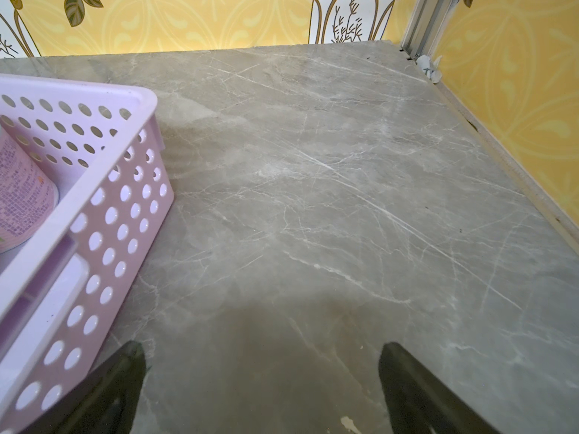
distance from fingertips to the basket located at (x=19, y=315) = 8cm
